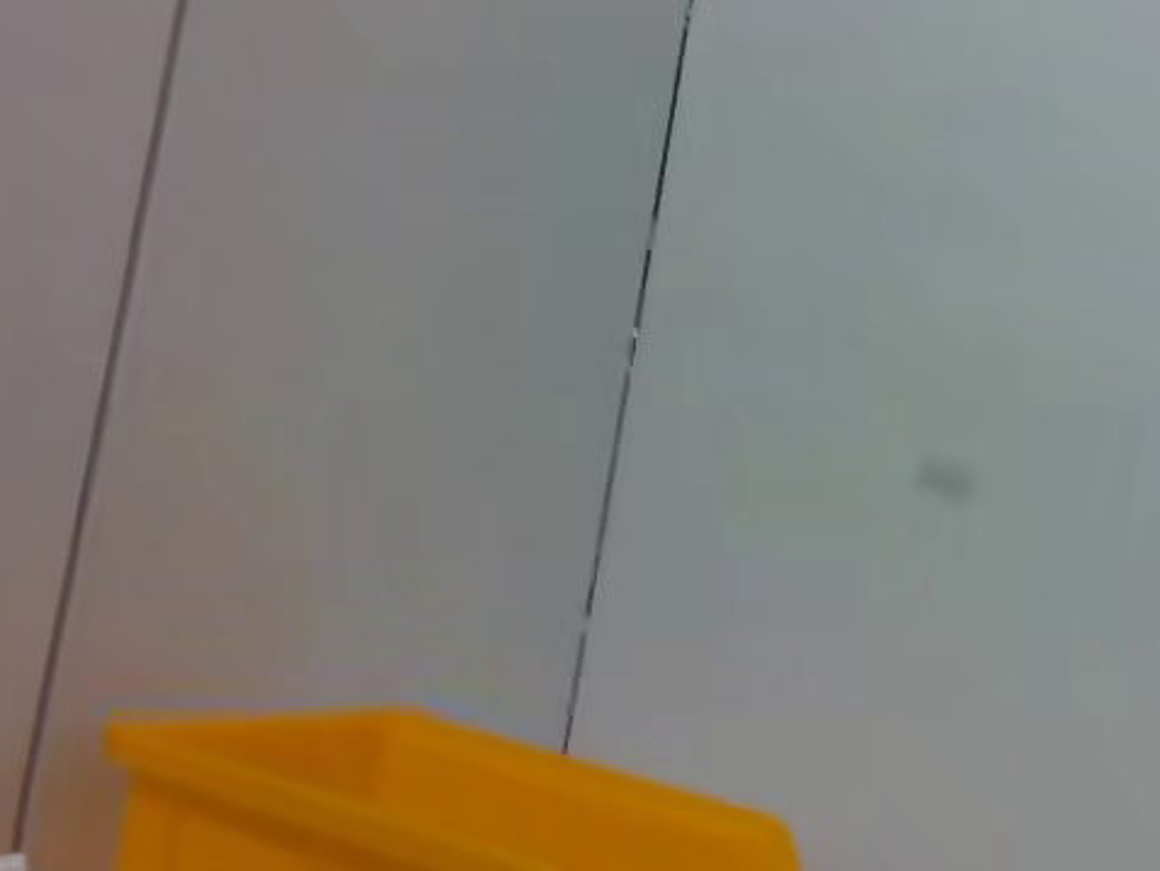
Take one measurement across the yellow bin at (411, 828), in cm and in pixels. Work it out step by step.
Real size ≈ 21.8 cm
Edge pixels: (122, 829), (785, 829)
Size in pixels = 785 - 122 = 663 px
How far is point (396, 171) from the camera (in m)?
0.655
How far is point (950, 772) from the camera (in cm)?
82.1
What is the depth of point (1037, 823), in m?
0.805
